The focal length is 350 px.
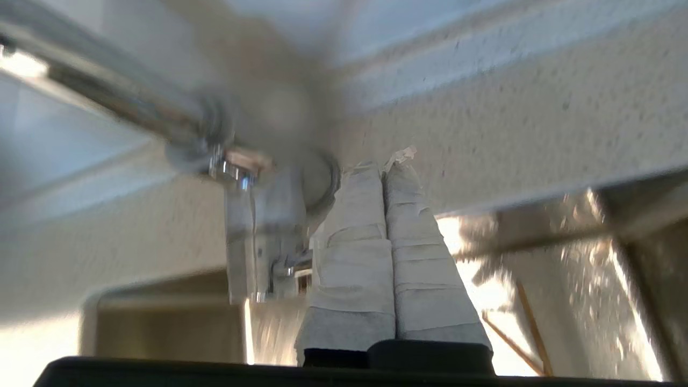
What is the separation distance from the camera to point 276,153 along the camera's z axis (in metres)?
0.216

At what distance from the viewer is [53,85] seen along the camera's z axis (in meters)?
0.129

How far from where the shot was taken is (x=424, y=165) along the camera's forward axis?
0.255 meters

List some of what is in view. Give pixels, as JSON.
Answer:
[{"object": "chopsticks", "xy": [529, 322]}]

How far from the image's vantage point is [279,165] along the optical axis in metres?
0.218
